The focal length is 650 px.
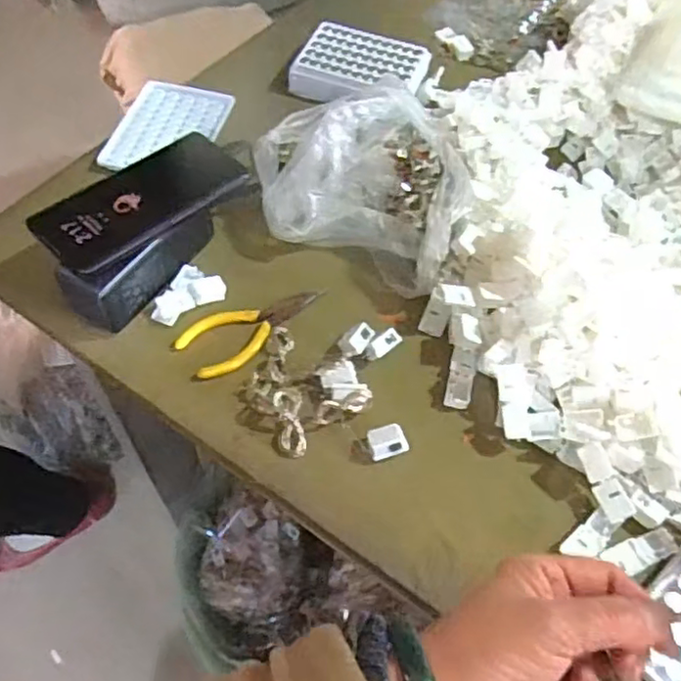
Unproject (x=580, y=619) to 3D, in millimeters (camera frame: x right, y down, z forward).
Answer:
(106, 123, 285)

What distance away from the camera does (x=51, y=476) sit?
0.912 metres

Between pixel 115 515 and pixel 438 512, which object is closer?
pixel 438 512

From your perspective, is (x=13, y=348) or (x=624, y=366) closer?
(x=624, y=366)

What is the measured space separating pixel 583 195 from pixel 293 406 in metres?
0.328

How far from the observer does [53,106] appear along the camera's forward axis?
6.388 feet

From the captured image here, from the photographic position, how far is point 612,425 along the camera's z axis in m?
0.462

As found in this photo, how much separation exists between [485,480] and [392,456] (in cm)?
6.9

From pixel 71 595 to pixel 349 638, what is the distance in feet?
2.992

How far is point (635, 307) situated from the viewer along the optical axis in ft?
1.537

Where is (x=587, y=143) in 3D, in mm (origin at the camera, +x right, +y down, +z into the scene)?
(241, -192, 632)

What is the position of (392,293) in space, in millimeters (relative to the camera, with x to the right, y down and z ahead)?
(44, -40, 547)

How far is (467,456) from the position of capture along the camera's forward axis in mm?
475

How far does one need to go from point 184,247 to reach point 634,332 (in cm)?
35.1

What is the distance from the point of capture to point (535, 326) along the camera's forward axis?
47.4 cm

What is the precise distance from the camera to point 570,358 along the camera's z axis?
0.471 m

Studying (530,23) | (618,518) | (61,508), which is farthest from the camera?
(61,508)

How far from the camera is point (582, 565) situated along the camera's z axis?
1.057ft

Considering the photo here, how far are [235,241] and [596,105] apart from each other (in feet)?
1.216

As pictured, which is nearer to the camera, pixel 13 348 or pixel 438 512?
pixel 438 512

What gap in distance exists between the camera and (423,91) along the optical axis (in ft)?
2.221

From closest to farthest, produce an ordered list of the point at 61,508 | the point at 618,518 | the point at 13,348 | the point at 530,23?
the point at 618,518, the point at 530,23, the point at 61,508, the point at 13,348

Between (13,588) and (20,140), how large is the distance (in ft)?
4.473
